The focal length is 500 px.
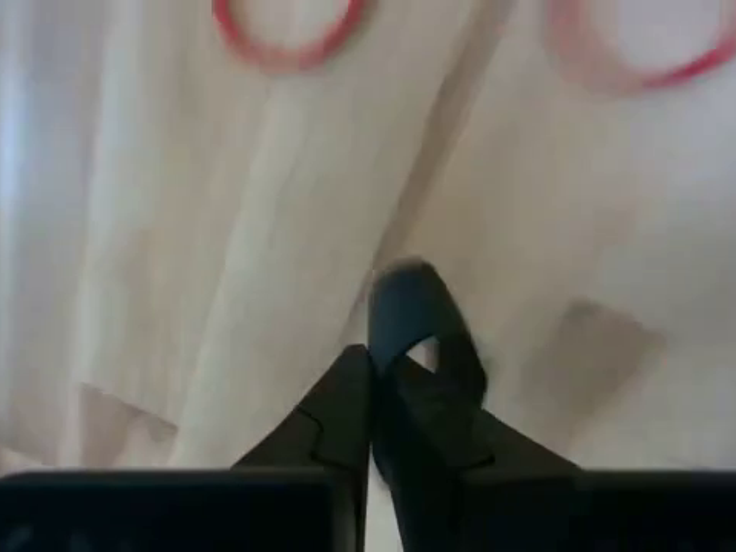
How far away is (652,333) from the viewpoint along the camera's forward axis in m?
0.125

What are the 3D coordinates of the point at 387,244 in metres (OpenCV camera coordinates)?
(0.005, -0.008, 0.127)

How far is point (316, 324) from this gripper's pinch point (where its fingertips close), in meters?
0.035

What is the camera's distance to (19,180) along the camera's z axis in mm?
138

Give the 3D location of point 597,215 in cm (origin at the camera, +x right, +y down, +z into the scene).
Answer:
(5.1, -1.4, 11.6)

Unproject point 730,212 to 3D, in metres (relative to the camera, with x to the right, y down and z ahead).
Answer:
(0.077, -0.014, 0.111)

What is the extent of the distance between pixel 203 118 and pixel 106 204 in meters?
0.041

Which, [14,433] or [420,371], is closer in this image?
[420,371]

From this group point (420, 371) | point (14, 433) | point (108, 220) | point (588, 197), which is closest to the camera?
point (420, 371)

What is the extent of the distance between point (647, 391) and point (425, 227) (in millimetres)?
71

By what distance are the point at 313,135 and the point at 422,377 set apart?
0.211 ft

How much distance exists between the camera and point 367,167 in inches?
4.73

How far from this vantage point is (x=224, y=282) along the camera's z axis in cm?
14.0

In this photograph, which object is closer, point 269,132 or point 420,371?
point 420,371

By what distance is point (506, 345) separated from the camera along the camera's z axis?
0.436 ft

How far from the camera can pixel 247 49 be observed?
114 mm

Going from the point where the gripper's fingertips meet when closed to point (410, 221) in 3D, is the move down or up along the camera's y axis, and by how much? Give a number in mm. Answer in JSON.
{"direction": "up", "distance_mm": 34}

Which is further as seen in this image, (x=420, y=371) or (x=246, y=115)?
(x=246, y=115)

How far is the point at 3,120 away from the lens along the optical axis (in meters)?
0.131

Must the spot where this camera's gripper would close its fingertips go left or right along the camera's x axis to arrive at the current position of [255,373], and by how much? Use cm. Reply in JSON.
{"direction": "left", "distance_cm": 3.6}

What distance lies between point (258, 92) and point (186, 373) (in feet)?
0.300

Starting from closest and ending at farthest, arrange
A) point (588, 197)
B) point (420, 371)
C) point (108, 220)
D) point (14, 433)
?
point (420, 371) < point (588, 197) < point (108, 220) < point (14, 433)

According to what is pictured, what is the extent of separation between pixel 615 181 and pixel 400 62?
5.4 centimetres

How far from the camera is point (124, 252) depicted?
14.2cm

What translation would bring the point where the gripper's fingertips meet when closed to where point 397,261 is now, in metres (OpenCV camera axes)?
(0.006, -0.024, 0.019)

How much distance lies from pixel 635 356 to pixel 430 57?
88 mm

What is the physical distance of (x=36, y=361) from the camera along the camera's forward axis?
168 millimetres
